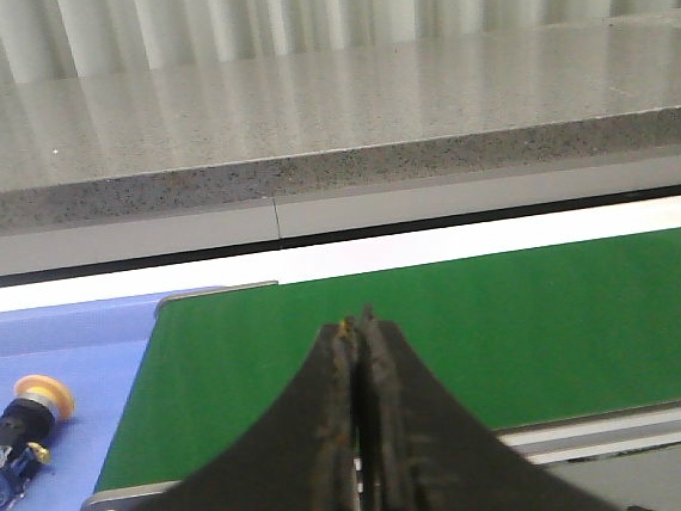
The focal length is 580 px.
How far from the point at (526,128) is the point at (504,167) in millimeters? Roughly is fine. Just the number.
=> 42
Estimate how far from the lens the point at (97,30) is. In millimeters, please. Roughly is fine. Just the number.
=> 960
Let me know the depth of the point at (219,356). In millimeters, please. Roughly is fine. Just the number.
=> 325
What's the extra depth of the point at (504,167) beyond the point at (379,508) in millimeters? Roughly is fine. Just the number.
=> 474
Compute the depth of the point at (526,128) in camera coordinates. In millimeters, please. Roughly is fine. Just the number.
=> 539
